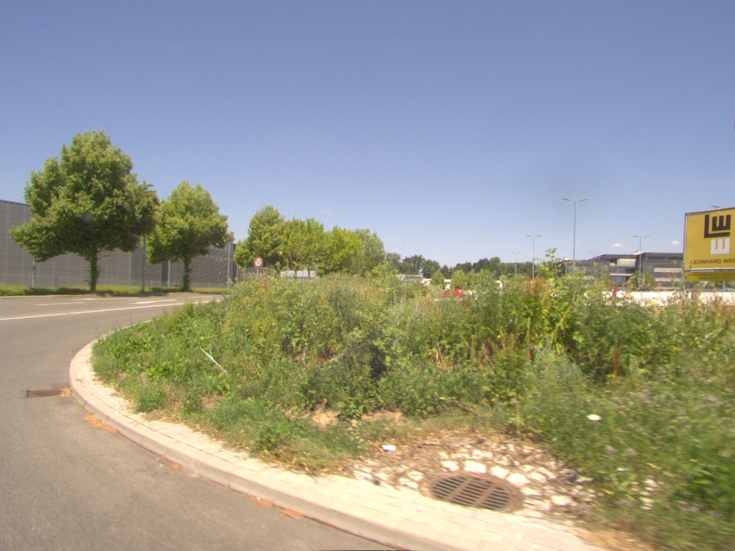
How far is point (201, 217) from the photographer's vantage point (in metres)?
42.5

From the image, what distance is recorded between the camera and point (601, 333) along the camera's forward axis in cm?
564

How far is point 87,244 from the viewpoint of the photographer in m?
29.4

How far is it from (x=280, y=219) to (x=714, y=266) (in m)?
51.6

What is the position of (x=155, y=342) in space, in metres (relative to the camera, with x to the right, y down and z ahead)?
(-4.42, 1.35, 9.35)

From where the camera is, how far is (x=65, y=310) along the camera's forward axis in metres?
18.8

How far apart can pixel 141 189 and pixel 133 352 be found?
25.2m

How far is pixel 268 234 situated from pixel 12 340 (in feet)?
135

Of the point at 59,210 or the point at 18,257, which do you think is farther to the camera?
the point at 18,257

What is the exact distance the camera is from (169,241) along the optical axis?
124 feet

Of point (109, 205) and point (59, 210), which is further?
point (109, 205)

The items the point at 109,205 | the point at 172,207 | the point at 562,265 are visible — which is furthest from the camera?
the point at 172,207

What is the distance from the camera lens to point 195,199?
39.4 meters

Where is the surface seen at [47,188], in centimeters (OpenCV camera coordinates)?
(-1970, -512, 2781)

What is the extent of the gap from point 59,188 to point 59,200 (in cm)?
105

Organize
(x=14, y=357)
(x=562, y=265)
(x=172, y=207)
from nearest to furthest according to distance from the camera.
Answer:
(x=562, y=265)
(x=14, y=357)
(x=172, y=207)

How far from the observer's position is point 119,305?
74.4ft

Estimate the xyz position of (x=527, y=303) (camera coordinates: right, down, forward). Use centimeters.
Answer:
(253, 43, 714)

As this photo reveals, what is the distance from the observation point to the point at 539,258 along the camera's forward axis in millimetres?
8969

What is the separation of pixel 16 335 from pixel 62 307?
343 inches

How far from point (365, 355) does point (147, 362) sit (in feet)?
18.0

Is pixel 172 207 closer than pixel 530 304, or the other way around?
pixel 530 304

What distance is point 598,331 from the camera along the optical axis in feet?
18.8
